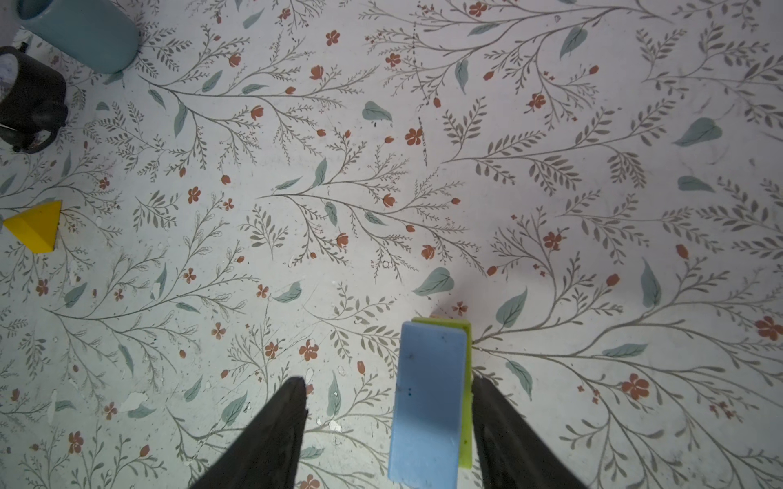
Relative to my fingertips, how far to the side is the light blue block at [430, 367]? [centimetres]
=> Approximately 1.9 centimetres right.
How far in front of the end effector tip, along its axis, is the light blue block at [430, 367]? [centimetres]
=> 2.1 centimetres in the pointing direction.
